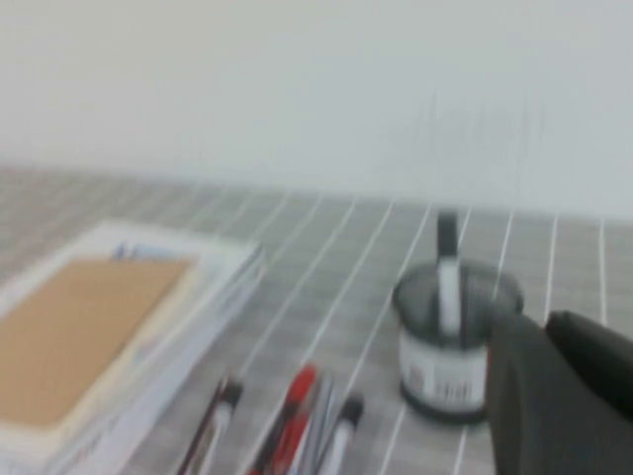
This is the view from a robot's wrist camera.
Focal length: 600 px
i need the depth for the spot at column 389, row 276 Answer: About 61.5 centimeters.
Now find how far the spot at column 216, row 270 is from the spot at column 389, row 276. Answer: My estimate is 17.9 centimeters.
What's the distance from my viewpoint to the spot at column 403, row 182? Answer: The depth is 76.9 centimeters.
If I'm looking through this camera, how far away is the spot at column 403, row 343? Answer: Approximately 44.4 centimeters.
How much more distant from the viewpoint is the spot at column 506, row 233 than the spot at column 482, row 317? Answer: Just about 25.5 centimeters.
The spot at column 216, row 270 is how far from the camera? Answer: Maybe 56.0 centimeters.
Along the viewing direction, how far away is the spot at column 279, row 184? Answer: Somewhere near 82.7 centimeters.
